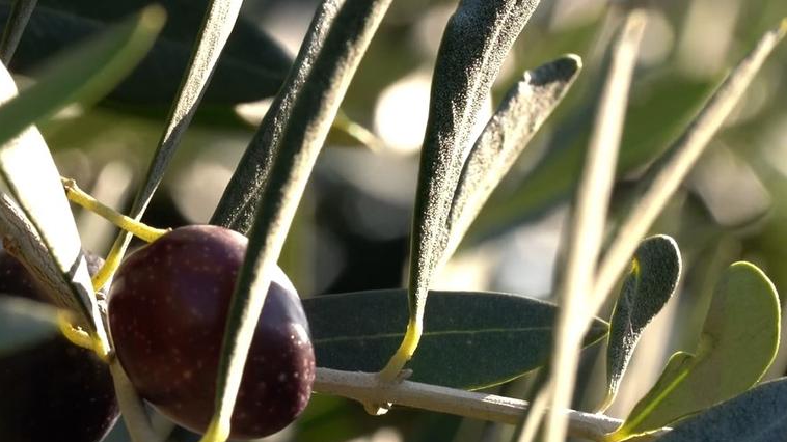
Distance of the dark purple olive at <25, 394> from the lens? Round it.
0.20 metres
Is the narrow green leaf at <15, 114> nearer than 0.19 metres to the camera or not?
yes
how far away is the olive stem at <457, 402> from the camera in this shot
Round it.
0.19 metres
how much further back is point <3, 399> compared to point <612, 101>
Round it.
0.07 metres
